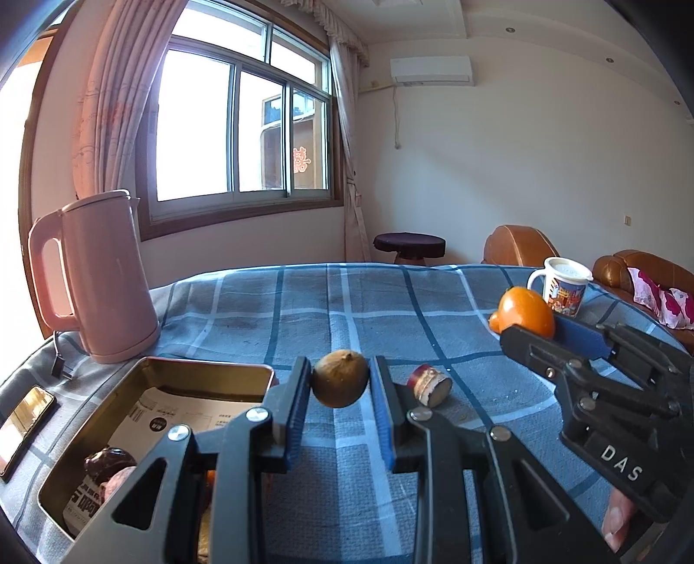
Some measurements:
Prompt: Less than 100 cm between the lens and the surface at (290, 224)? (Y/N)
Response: N

